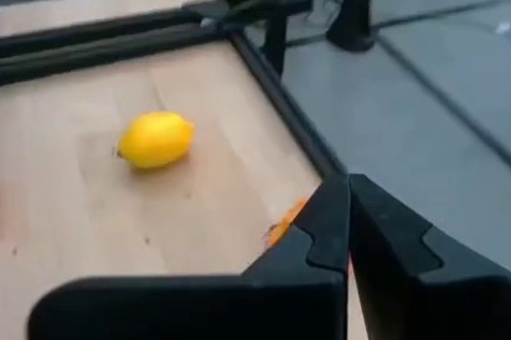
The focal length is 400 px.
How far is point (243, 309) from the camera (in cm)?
3.6
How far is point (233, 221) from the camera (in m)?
0.36
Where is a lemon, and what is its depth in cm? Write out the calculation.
Pixel: (155, 139)
Opposite edges: (155, 112), (155, 166)
Span in the image = 166 − 112 = 54 px
Actual span ≈ 5.1 cm
Depth = focal length × actual span ÷ span in the image = 400 × 5.1 ÷ 54 = 37.8 cm
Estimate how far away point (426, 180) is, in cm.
150.3
